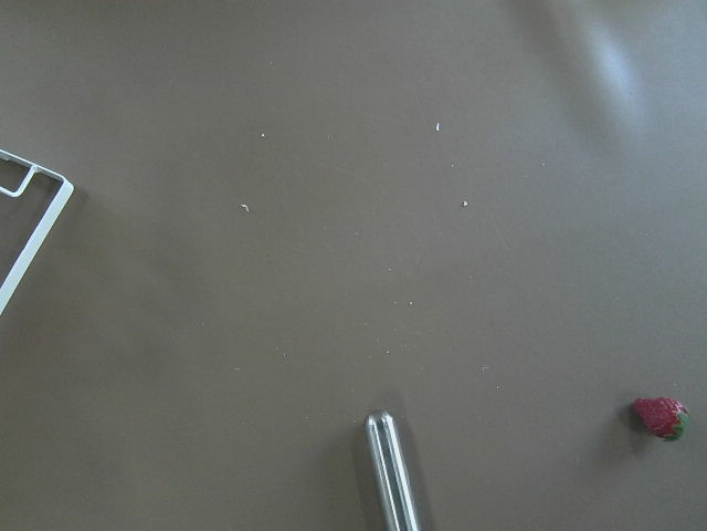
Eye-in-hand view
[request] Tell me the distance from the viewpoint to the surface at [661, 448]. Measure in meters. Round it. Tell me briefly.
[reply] The depth of the surface at [661, 448] is 0.39 meters.
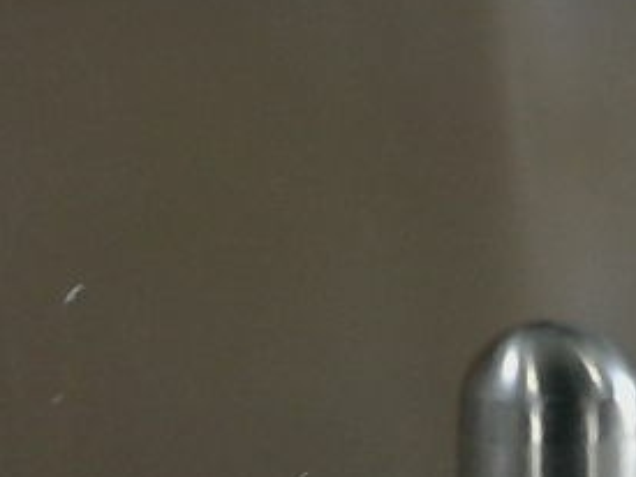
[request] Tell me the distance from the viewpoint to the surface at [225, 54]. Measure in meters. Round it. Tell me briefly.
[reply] The depth of the surface at [225, 54] is 0.38 meters.
